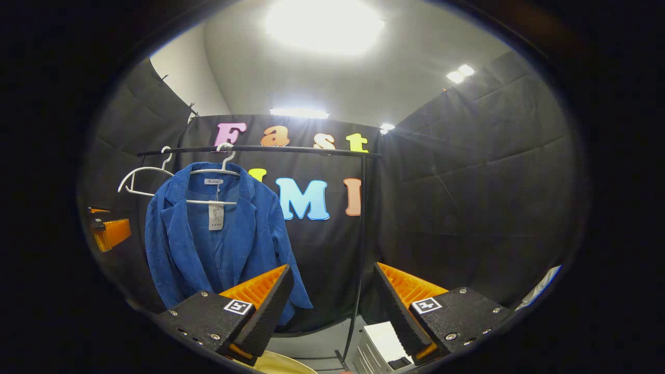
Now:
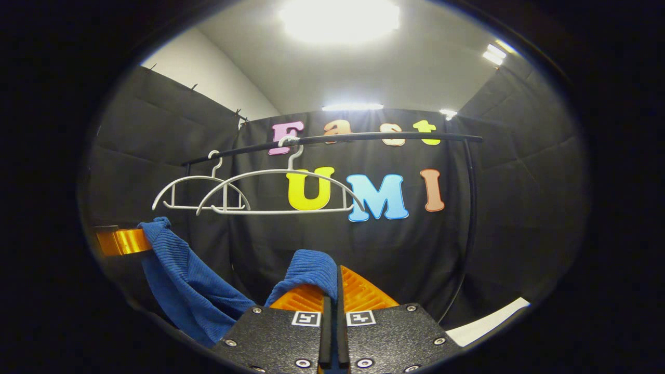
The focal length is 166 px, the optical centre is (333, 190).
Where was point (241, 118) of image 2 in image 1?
[192, 112]
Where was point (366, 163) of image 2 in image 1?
[296, 168]
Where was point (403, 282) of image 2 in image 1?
[328, 279]
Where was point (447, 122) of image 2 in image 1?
[380, 137]
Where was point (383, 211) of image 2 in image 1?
[306, 212]
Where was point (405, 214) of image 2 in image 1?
[326, 216]
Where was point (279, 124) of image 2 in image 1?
[225, 123]
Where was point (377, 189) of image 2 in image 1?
[302, 192]
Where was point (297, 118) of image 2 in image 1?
[243, 119]
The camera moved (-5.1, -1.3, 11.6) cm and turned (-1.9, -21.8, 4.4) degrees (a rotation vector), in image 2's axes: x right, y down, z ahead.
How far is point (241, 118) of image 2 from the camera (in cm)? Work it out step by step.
Same point in image 1: (192, 112)
Lens distortion: too large to triangulate
Depth by eye ≈ 130.2 cm
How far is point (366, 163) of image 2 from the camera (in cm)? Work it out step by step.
Same point in image 1: (296, 168)
Lens distortion: small
With the camera's turn undone = (296, 168) rotated by (1.9, 21.8, -4.4) degrees = (358, 163)
Shift in x = 358 − 366 = -8 px, too small to triangulate
Depth by eye ≈ 102.0 cm
